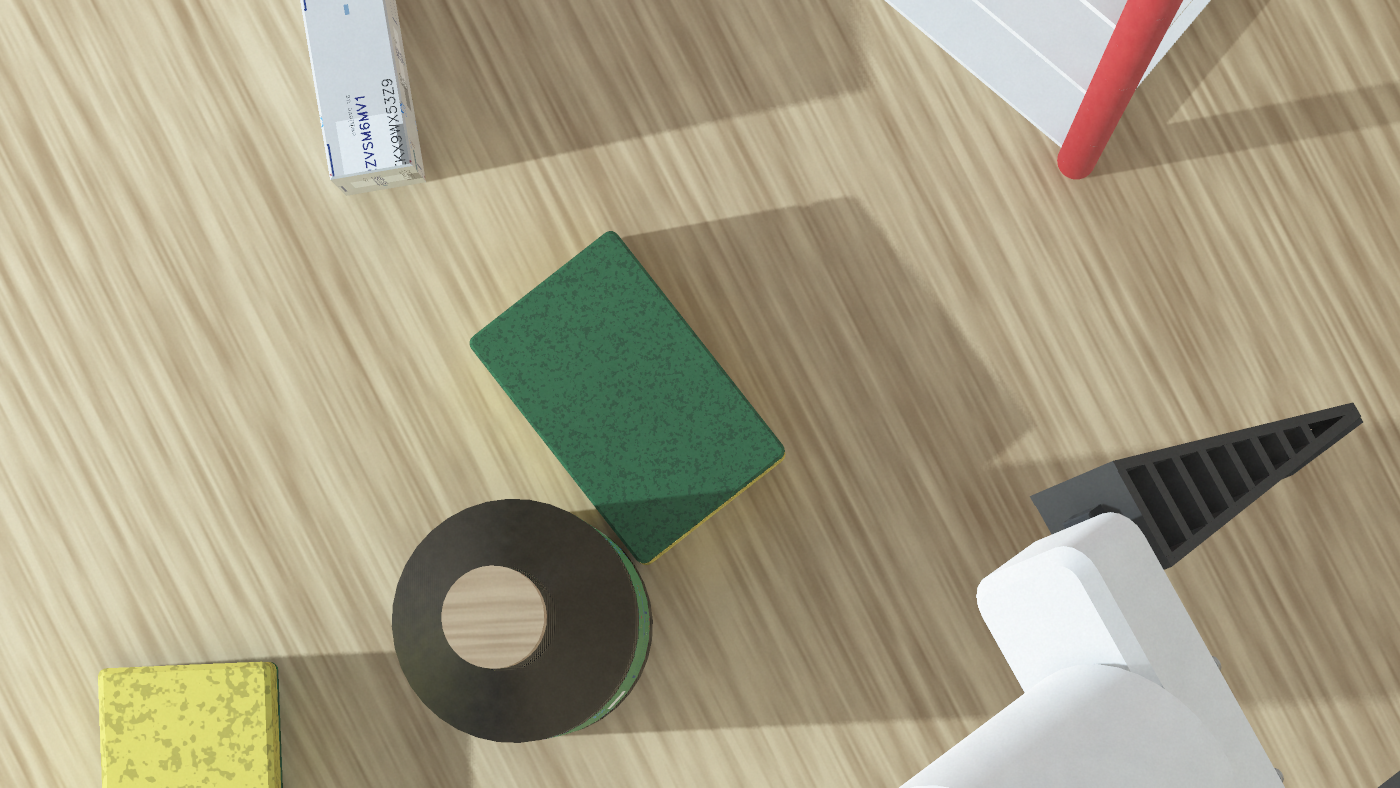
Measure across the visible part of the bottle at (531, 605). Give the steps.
Actual span: about 7.5 cm
Edges: (454, 727), (585, 522)
Span in pixels = sqrt((585 - 454)^2 + (727 - 522)^2) = 243 px
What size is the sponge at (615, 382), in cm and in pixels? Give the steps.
Actual span: about 9.7 cm
Edges: (539, 285), (717, 511)
Span in pixels = sqrt((717 - 539)^2 + (511 - 285)^2) = 288 px
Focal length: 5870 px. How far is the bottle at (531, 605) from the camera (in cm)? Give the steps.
Distance = focal length * actual span / span in pixels = 5870 * 7.5 / 243 = 181.2 cm
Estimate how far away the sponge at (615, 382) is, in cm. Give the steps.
Distance = focal length * actual span / span in pixels = 5870 * 9.7 / 288 = 197.7 cm
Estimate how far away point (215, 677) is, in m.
1.98
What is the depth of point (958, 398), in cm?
201.2
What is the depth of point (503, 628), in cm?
171.1
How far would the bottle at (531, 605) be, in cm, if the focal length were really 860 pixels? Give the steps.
Distance = focal length * actual span / span in pixels = 860 * 7.5 / 243 = 26.5 cm
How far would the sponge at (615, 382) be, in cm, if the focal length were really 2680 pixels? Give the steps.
Distance = focal length * actual span / span in pixels = 2680 * 9.7 / 288 = 90.3 cm
